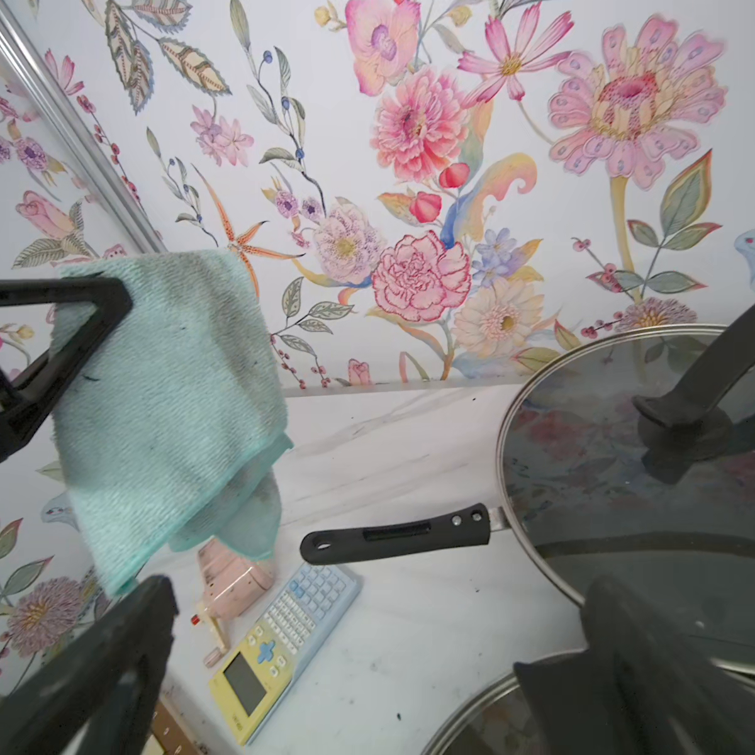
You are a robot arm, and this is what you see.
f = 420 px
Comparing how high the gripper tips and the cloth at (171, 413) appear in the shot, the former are lower.
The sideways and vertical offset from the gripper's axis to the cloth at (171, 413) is 10.9 cm left and 3.3 cm down.
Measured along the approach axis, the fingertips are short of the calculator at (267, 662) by 19.1 cm.
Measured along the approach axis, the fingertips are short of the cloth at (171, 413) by 12.3 cm.
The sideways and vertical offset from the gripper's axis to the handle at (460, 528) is 7.0 cm right and 19.5 cm down.
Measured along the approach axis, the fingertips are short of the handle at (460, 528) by 20.6 cm.
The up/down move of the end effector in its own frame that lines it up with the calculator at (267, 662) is 35.3 cm down.
